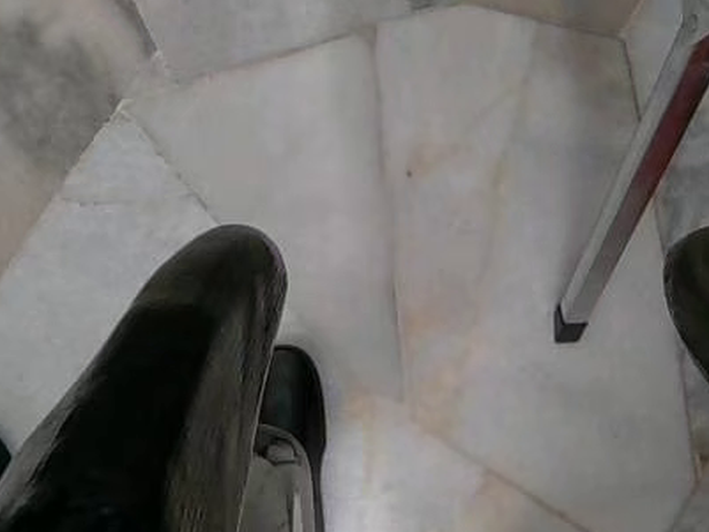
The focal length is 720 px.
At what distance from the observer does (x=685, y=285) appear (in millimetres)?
95

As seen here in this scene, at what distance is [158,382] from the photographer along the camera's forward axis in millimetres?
65

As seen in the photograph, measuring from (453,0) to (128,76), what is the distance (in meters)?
0.306

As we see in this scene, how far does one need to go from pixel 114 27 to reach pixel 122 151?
0.377ft

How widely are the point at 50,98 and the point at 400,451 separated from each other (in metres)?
0.450

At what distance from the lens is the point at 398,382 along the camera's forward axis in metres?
0.642

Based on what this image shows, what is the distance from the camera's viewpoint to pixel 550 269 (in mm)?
642

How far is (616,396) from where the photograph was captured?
0.642m

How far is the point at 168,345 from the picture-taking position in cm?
6.9

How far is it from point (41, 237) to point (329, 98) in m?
0.288

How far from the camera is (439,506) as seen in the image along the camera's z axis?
25.29 inches

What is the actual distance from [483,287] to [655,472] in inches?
8.92

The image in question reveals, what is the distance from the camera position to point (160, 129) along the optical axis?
0.642m

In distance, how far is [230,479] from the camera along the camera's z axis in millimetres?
76

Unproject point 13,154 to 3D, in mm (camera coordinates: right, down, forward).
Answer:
(-309, -101, 641)

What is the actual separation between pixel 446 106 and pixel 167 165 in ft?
0.850

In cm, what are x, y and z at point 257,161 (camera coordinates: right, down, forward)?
(-8.8, -9.5, 64.2)

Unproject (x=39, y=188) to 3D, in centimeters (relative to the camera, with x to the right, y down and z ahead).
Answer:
(-28.4, -7.1, 64.1)
